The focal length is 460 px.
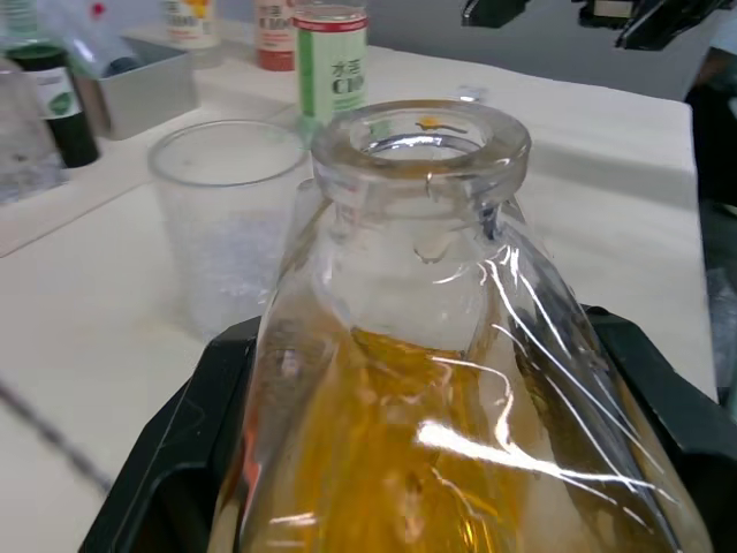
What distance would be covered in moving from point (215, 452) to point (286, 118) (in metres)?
0.435

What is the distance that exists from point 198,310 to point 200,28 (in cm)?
45.3

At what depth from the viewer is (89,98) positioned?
380 mm

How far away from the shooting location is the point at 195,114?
45.2 centimetres

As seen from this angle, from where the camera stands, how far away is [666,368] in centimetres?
6.7

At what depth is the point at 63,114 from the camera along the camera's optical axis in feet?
1.095

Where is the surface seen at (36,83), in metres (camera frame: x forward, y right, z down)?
(0.314, -0.231, -0.135)

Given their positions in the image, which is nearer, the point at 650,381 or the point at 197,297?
the point at 650,381

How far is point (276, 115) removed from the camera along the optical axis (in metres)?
0.457

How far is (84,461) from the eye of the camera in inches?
6.97

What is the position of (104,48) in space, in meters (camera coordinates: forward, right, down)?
(0.420, -0.246, -0.213)

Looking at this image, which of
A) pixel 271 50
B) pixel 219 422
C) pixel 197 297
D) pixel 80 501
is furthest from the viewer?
pixel 271 50

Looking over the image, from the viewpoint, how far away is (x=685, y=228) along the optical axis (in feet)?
1.085

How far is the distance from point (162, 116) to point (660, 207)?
1.450 feet

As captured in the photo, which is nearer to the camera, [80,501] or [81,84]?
[80,501]

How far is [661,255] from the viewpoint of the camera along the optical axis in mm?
302

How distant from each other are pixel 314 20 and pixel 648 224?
29.6 cm

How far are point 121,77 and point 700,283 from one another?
1.520 feet

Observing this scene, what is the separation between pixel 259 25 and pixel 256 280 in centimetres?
46.3

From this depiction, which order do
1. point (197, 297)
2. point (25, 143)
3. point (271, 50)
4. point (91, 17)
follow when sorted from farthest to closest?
point (271, 50) → point (91, 17) → point (25, 143) → point (197, 297)

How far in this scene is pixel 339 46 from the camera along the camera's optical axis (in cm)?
35.9

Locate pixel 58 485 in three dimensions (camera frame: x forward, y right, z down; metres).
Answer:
(0.169, -0.116, 0.079)

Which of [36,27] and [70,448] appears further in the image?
[36,27]
